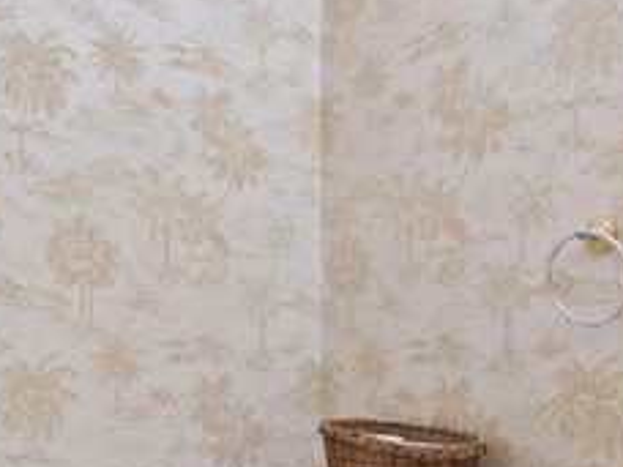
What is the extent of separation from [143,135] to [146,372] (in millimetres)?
504

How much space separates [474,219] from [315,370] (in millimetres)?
550

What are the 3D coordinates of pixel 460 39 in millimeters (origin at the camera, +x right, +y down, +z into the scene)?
(286, -376, 1657)

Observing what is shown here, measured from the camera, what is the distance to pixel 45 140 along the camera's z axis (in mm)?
1507

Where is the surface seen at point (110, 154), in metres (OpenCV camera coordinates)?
(-0.42, -0.16, 1.59)

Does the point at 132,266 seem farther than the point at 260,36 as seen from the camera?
No

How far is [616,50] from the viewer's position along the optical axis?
140 centimetres

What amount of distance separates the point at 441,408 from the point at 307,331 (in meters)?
0.41

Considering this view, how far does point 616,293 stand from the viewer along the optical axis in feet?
4.37

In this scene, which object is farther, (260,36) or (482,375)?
(260,36)

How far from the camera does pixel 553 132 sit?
1.47 metres

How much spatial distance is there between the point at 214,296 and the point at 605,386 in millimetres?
806

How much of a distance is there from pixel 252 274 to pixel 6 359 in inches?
23.6

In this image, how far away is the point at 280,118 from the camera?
6.19ft

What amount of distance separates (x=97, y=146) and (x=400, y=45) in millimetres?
699

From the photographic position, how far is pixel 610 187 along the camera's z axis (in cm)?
137

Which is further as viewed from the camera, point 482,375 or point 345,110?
point 345,110

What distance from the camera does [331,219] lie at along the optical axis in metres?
1.90

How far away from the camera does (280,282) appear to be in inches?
71.6

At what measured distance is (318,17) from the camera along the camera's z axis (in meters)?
2.00

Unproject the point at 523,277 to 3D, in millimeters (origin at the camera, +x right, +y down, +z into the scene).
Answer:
(382, 89, 1473)
